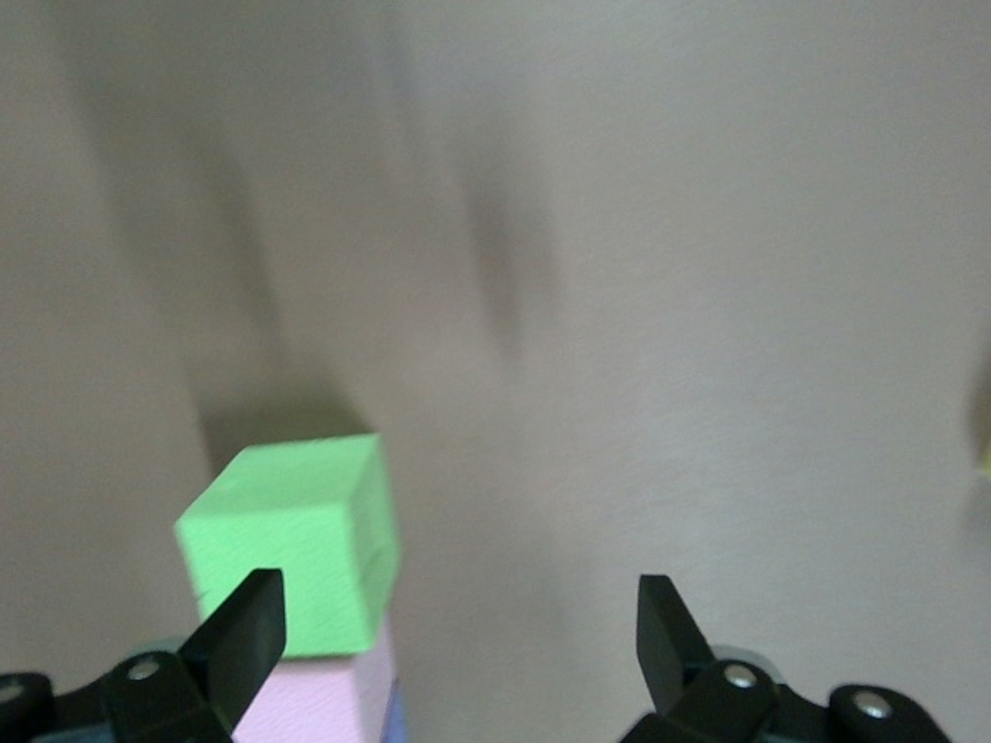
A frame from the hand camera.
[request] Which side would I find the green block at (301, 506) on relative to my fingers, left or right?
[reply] Hmm, left.
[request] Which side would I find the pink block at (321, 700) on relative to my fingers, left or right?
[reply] Hmm, left.
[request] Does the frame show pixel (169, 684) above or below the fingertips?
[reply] In the frame, pixel (169, 684) is below the fingertips.
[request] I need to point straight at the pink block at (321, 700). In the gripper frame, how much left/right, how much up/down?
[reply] Go 56 mm left and 62 mm down.
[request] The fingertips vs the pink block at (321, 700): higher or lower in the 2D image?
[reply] In the 2D image, the fingertips appear higher than the pink block at (321, 700).
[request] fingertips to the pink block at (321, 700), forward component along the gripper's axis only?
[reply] The pink block at (321, 700): 52 mm.
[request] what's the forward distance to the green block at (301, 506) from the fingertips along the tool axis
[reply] 40 mm.
